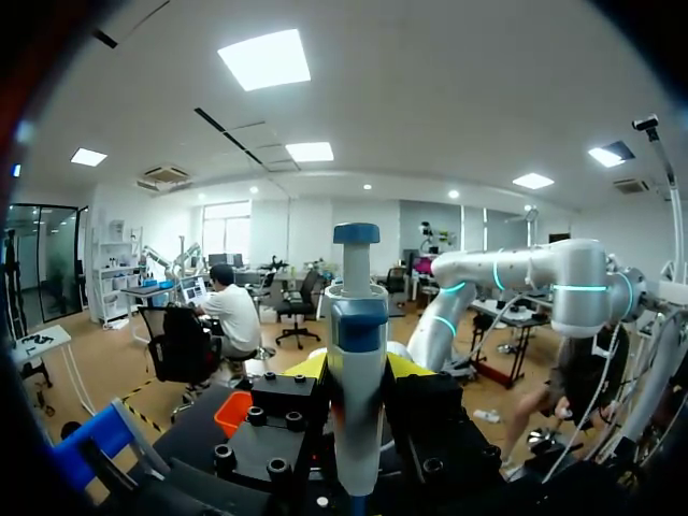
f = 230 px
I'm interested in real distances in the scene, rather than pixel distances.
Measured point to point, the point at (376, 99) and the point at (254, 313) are 2.19 m apart.
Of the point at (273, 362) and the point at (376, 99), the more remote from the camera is the point at (273, 362).
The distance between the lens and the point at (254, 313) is 1.78 m.
